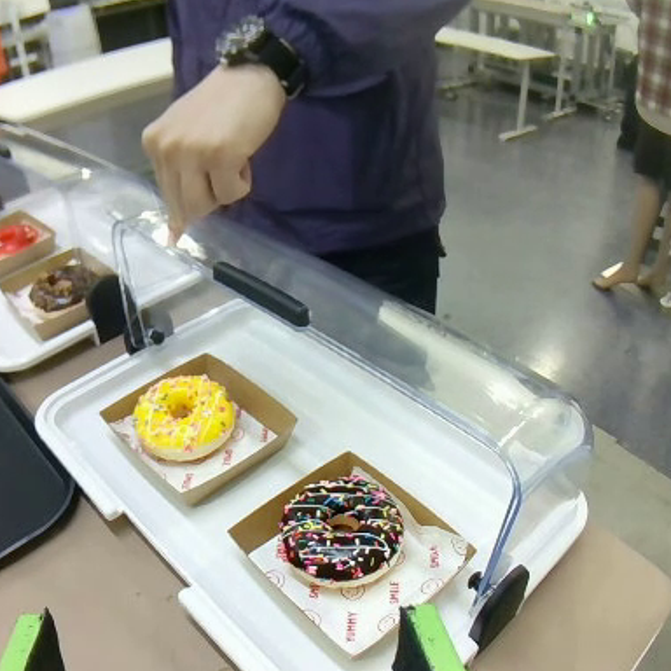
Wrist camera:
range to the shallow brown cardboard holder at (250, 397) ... 0.60 metres
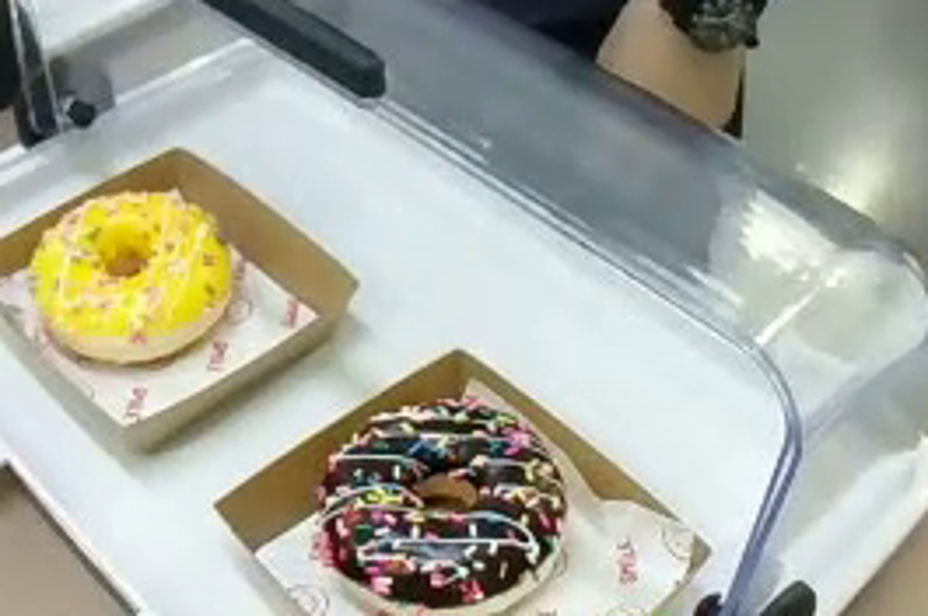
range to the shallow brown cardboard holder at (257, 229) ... 0.60 metres
